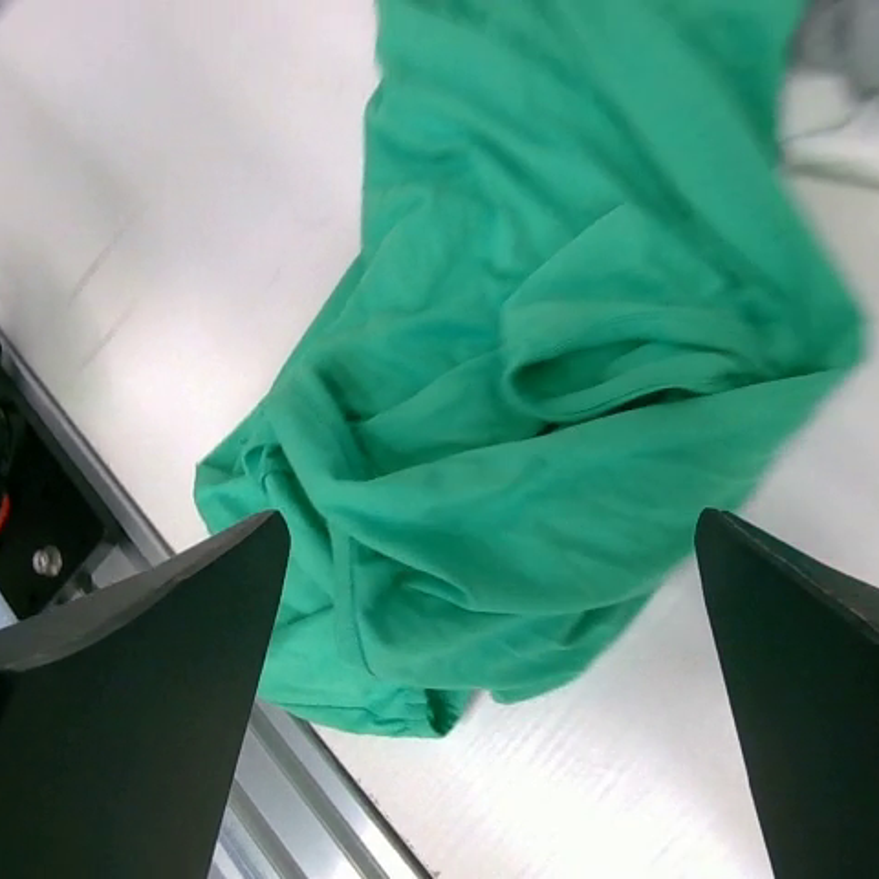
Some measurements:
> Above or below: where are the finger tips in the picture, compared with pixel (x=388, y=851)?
above
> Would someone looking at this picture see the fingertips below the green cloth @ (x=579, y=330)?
yes
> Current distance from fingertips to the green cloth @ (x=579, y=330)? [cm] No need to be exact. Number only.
13
